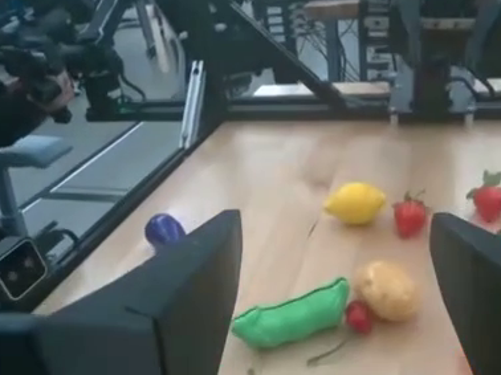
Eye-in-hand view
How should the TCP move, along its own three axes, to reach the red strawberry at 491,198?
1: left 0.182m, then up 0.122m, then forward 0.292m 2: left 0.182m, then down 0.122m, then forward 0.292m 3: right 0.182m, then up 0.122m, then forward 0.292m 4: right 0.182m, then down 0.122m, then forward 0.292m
4
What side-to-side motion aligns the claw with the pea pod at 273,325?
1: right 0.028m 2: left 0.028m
2
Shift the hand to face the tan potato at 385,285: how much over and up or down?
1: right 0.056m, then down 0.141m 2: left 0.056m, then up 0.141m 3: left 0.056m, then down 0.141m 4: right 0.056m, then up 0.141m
1
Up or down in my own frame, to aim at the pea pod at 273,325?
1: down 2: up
1
